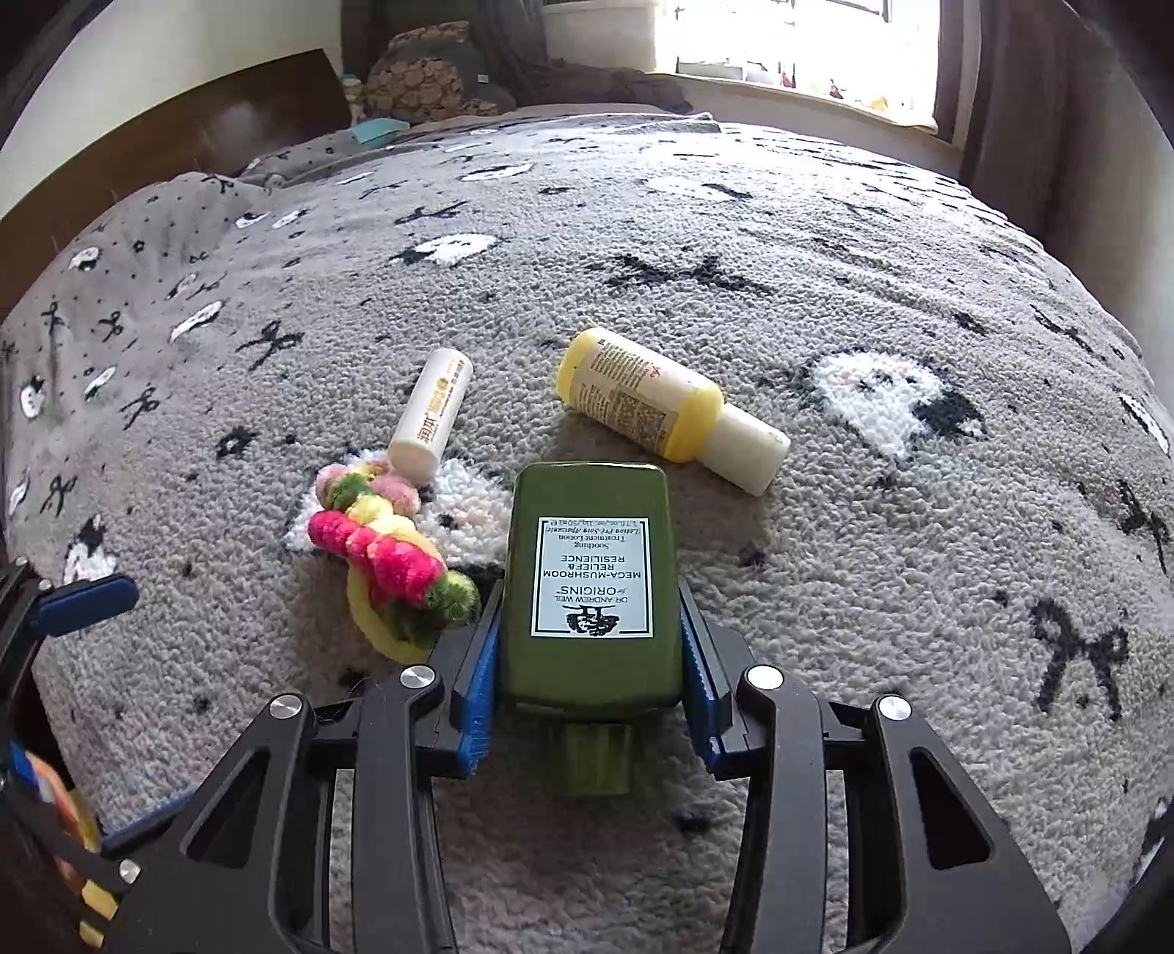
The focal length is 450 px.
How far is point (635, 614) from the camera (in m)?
0.094
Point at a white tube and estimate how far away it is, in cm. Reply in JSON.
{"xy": [425, 425], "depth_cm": 15.2}
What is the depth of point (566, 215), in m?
0.322
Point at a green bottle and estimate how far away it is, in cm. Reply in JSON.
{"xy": [593, 610], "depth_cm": 9.5}
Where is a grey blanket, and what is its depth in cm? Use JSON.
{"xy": [960, 538], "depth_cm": 12.2}
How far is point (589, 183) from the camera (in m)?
0.375
